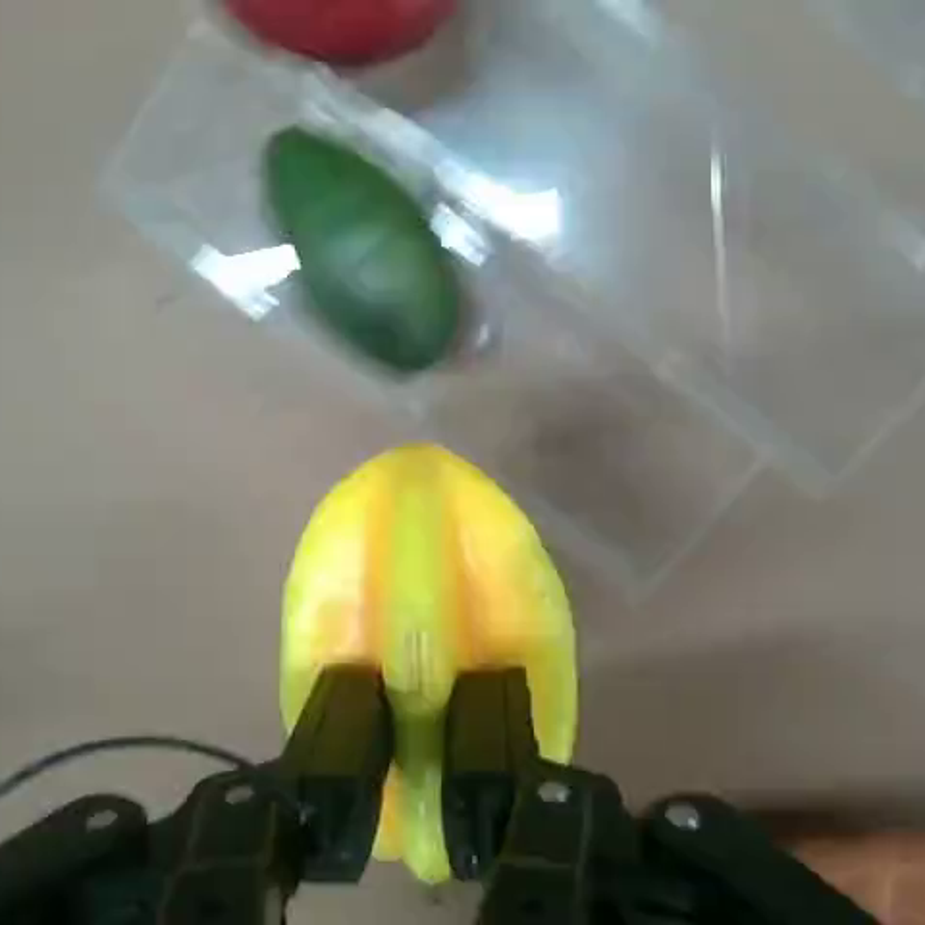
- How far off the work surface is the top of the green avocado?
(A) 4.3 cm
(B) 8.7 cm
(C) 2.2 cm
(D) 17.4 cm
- B
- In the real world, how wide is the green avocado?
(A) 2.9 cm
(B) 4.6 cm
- B
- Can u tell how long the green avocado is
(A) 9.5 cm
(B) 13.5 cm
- A
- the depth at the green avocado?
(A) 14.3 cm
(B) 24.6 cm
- B
